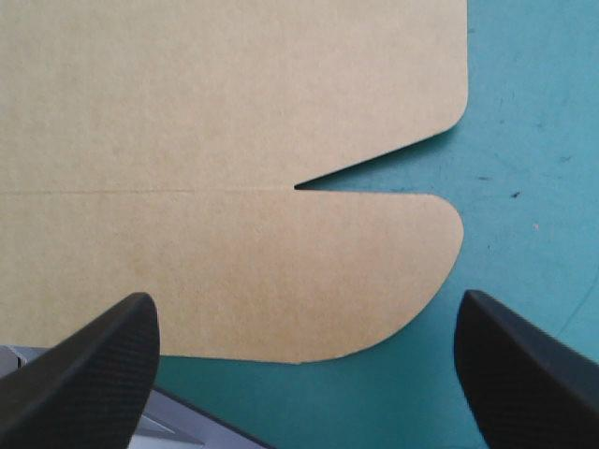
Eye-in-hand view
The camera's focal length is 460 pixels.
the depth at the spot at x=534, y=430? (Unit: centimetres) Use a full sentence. From where the picture was taken, the spot at x=534, y=430 is about 8.5 centimetres away.
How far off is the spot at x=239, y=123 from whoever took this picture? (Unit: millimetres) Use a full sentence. In camera coordinates, the spot at x=239, y=123 has a depth of 296 millimetres.
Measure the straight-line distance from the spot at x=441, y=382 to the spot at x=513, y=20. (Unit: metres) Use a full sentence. Taking depth into account, the spot at x=441, y=382 and the spot at x=513, y=20 are 0.211 metres apart.
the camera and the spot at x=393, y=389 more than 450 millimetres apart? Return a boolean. false
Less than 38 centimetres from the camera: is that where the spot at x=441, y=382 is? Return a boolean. true
